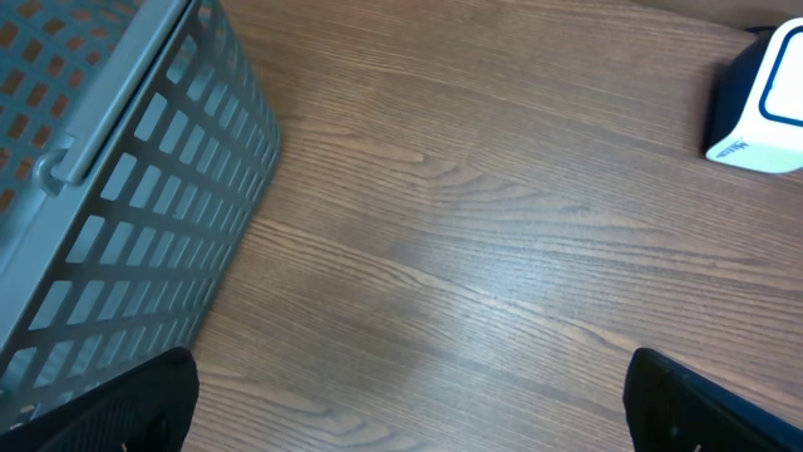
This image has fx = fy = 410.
Align with the grey basket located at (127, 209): left or right? -> Left.
How far ahead of your fingertips is the grey basket, counting only the way the gripper faces? A rough figure will do. -> 140 mm.
